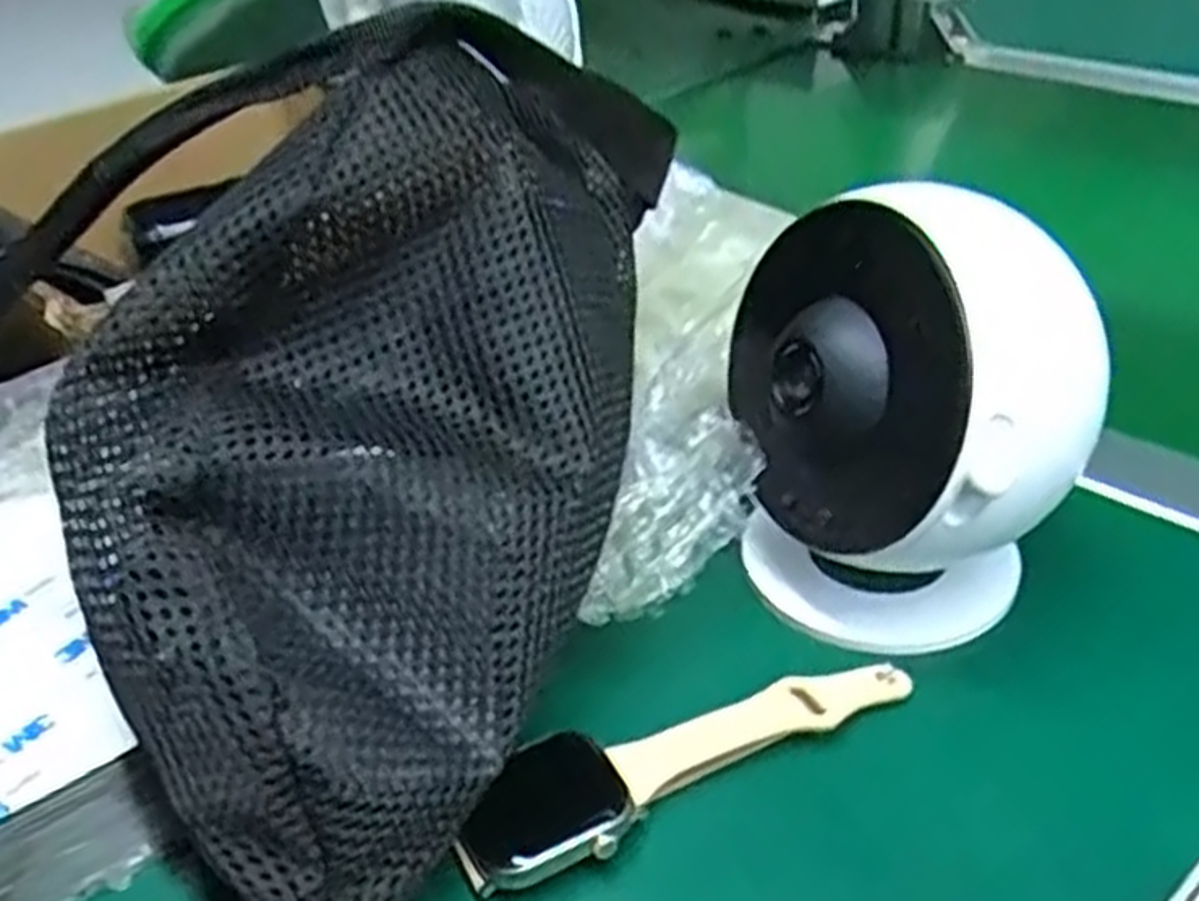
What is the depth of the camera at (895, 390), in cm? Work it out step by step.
Edges: (917, 182), (917, 655)
True size ≈ 13.4 cm
Size in pixels = 655 - 182 = 473 px
Focal length ≈ 1120 px
Distance = focal length · true size / size in pixels = 1120 · 13.4 / 473 = 31.7 cm
